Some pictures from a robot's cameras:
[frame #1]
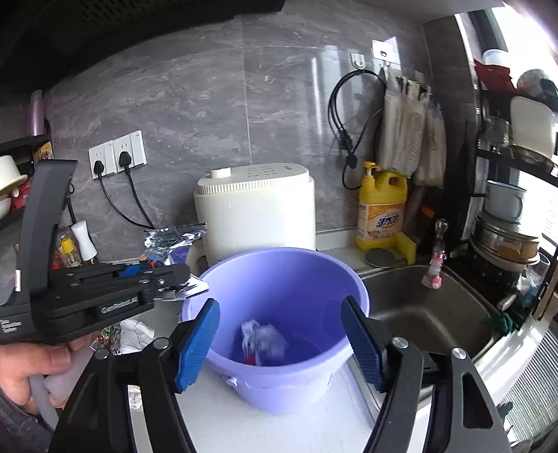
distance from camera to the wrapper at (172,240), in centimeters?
21.3

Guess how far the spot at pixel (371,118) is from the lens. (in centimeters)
50.6

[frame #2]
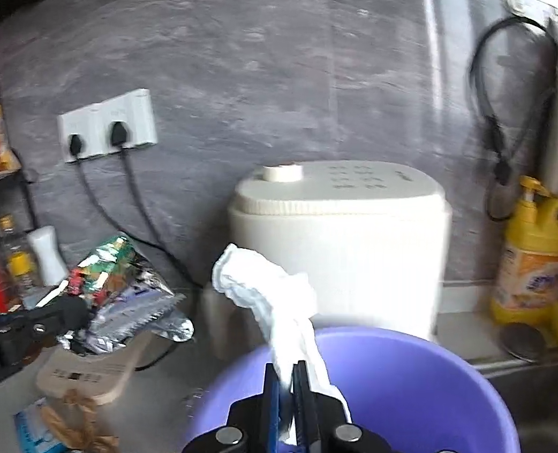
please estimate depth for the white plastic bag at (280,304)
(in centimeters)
13.6

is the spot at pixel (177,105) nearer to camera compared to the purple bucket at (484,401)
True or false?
False

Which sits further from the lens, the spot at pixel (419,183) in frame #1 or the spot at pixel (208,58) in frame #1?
spot at pixel (419,183) in frame #1

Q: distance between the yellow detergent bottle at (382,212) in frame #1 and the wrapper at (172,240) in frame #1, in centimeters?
49.6

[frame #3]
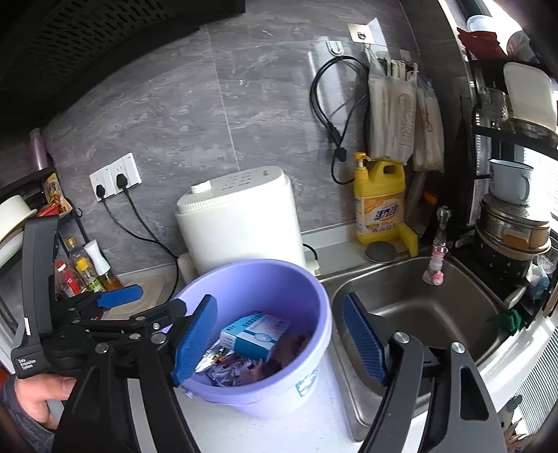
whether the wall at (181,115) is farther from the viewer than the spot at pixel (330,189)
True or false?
False

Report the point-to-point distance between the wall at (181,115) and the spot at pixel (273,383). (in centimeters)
53.5

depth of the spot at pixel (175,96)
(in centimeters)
38.3

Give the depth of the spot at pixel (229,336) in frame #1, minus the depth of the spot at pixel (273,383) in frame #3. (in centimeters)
14.6

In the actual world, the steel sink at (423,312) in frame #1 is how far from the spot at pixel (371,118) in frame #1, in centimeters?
56.0

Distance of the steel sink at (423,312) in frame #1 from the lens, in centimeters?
50.1

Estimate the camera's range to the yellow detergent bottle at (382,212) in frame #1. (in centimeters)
52.9

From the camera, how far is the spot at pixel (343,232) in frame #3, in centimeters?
58.4

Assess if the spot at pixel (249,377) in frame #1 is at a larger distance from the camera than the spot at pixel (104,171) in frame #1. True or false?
False

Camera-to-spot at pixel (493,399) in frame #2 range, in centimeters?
14.9

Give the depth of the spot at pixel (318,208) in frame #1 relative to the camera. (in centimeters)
58.5

